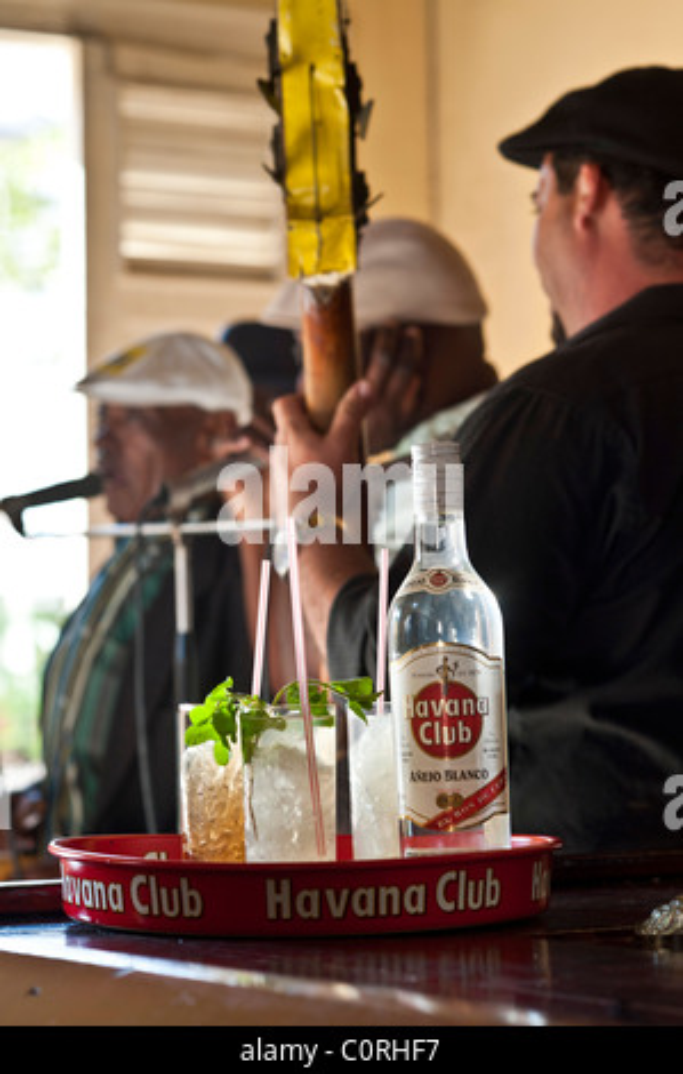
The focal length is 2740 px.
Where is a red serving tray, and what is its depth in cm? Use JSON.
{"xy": [298, 890], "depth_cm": 161.1}
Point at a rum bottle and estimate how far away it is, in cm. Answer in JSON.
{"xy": [448, 677], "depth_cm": 169.5}
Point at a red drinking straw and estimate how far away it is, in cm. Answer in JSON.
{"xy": [304, 684], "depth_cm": 166.6}
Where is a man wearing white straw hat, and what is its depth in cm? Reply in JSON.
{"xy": [142, 592], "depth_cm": 455.9}
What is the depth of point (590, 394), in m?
2.48
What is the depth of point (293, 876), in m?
1.61
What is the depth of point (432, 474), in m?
1.73
